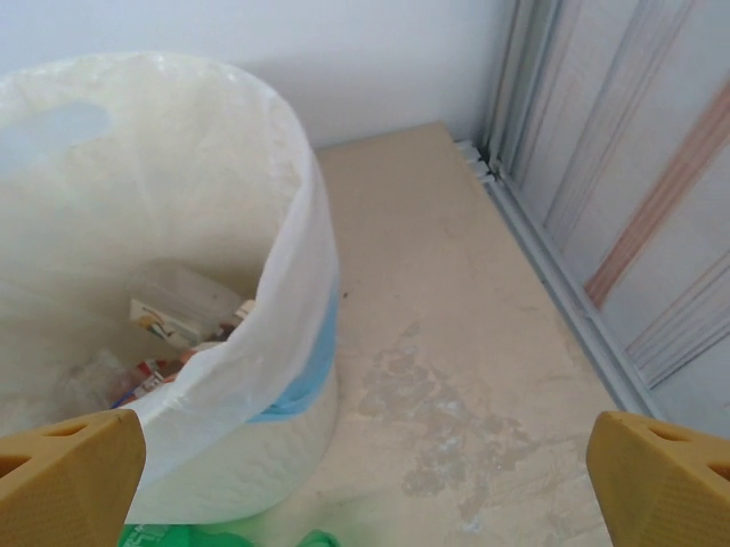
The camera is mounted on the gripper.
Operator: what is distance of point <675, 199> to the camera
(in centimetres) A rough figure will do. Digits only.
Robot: 39
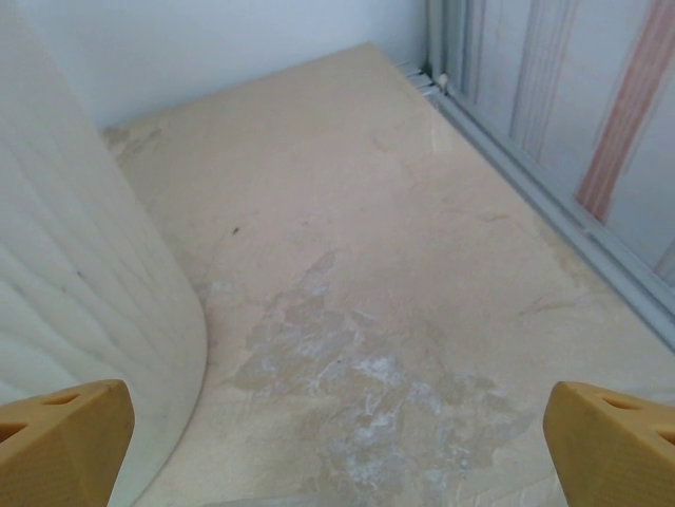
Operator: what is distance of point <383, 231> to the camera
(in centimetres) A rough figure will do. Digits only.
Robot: 32
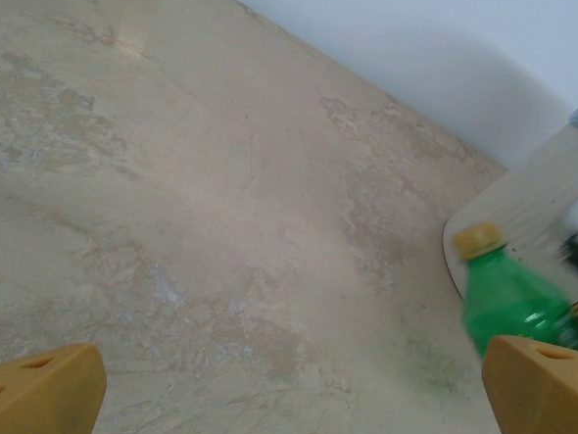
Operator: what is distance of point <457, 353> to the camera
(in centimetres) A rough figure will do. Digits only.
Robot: 38
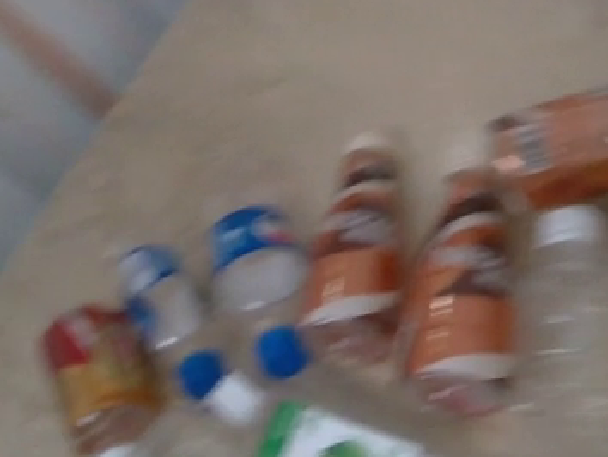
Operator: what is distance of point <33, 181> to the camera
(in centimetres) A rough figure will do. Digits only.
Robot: 76
